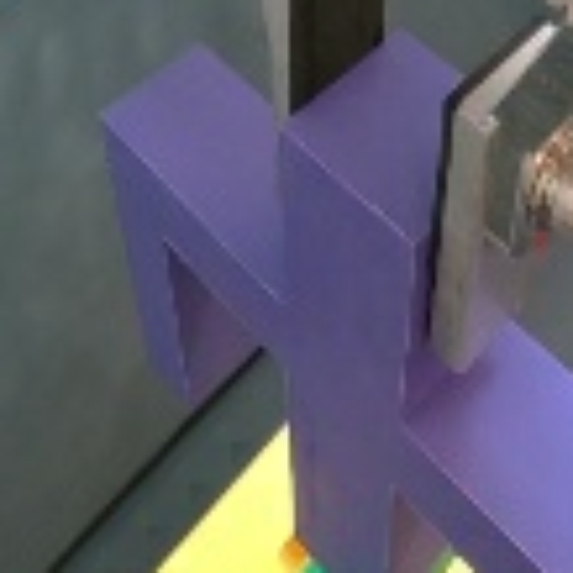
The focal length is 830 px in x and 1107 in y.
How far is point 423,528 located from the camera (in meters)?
0.190

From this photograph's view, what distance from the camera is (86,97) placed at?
1.506 ft

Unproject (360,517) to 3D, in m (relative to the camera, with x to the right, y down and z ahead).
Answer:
(0.017, 0.039, 0.182)

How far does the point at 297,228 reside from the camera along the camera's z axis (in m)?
0.153

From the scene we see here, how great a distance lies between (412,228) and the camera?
0.427 ft

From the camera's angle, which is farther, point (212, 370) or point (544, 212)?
point (212, 370)

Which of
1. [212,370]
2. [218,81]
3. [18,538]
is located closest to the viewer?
[218,81]

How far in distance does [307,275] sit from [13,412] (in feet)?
1.017

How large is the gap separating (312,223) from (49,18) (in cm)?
34.4

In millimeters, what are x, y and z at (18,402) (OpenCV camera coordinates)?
(-137, 45, 429)

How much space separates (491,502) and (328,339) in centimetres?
3.9

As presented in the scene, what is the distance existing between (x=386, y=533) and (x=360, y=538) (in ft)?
0.043

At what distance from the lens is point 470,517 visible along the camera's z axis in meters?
0.147

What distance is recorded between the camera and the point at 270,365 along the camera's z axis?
0.506 metres

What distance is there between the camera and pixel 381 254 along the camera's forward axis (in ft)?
0.447

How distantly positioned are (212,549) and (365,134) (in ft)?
0.862

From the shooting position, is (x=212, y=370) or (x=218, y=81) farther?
(x=212, y=370)

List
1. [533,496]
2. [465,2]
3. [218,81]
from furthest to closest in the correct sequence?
[465,2] > [218,81] > [533,496]

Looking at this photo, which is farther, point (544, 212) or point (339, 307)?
point (339, 307)

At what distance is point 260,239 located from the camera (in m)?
0.181

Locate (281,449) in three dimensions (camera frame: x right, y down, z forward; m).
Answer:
(-0.002, 0.061, 0.404)

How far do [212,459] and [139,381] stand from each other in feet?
0.174

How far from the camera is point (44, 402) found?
435 millimetres
